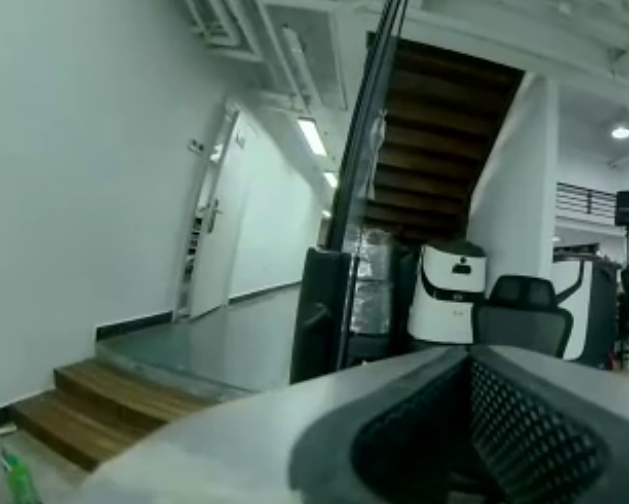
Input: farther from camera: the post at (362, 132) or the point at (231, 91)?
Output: The point at (231, 91)
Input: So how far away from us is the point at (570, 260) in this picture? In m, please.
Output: 1.70 meters
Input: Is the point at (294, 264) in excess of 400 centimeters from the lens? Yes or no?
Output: Yes
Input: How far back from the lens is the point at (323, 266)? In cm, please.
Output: 27 centimeters
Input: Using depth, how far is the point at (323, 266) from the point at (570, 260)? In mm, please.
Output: 2260 millimeters
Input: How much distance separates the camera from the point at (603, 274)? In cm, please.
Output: 161 centimeters
